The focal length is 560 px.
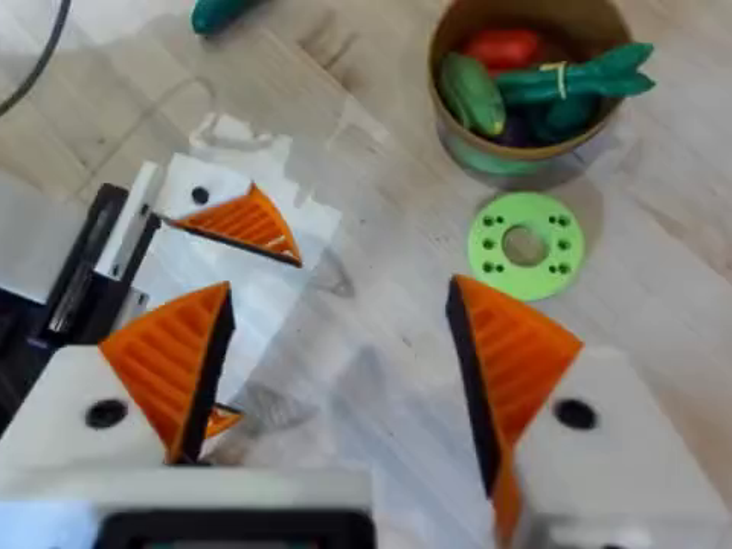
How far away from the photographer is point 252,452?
18.79 inches

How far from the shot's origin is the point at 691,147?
0.47m

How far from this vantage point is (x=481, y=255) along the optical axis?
0.46m

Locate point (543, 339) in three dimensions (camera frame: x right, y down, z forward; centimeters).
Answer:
(4.2, 1.5, 13.6)

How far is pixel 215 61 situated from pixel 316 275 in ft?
0.76

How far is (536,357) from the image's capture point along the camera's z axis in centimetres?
13.0

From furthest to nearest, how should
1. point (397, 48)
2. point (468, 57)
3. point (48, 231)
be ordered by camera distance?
1. point (397, 48)
2. point (468, 57)
3. point (48, 231)

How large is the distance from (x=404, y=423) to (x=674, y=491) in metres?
0.38

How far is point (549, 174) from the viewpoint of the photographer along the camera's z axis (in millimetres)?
481

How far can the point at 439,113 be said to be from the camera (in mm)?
409

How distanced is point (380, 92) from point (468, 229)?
148 millimetres

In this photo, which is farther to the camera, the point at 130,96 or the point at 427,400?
the point at 130,96

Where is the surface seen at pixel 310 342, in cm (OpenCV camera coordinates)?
(-4.9, 5.9, 48.4)

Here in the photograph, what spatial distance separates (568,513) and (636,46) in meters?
0.34

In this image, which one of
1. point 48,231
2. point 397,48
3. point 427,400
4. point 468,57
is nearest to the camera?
point 48,231

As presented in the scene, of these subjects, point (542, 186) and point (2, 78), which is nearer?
point (542, 186)

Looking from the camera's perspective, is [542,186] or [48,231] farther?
[542,186]

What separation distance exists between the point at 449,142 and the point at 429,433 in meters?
0.24

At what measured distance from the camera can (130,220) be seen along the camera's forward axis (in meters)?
0.31

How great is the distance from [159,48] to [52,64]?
11.7cm

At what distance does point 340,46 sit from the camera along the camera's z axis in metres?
0.51

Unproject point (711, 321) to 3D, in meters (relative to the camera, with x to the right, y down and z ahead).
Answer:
(0.267, 0.036, 0.455)

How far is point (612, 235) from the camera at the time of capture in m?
0.47
